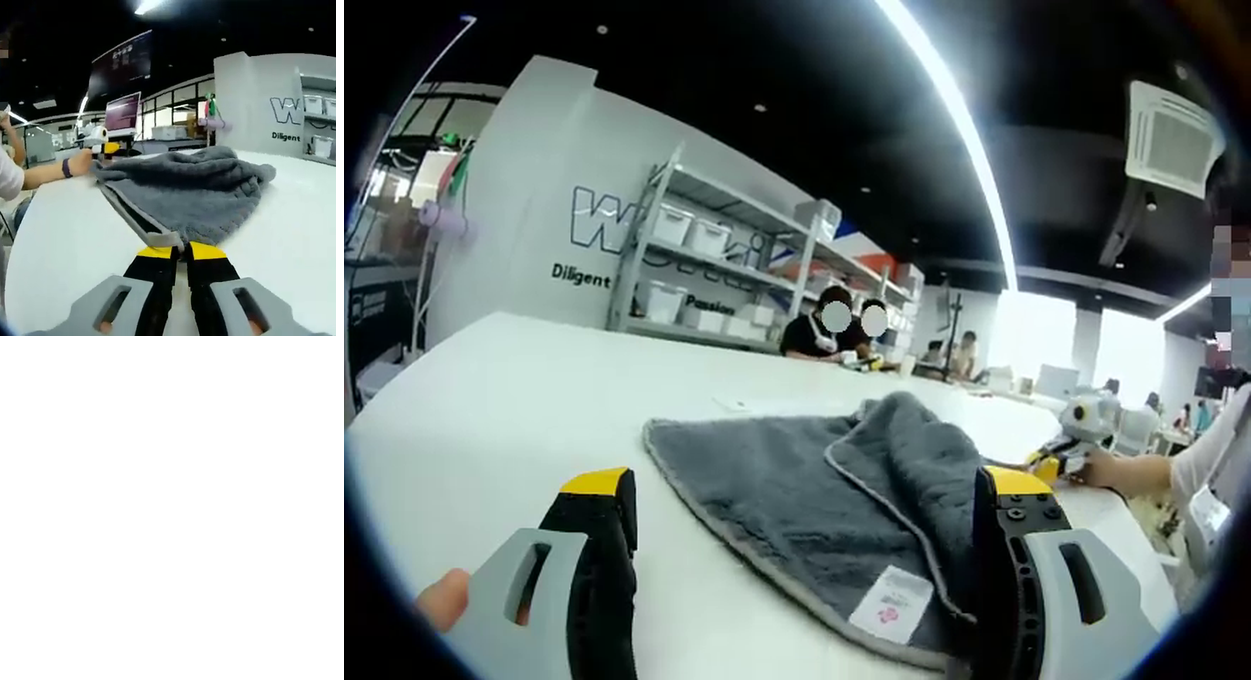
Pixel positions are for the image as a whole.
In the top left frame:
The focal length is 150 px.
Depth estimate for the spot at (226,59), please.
221.5 centimeters
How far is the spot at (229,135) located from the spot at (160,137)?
129.9 centimeters
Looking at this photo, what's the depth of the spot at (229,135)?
258.5 centimeters
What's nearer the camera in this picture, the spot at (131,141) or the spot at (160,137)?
the spot at (131,141)
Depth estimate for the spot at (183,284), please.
8.6 centimeters
